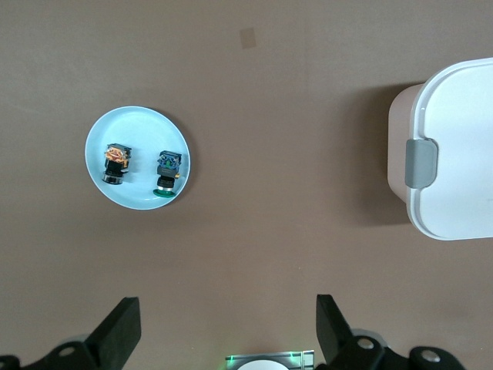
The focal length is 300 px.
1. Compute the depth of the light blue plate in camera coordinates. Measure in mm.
~521 millimeters
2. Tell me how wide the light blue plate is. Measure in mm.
~183 millimeters
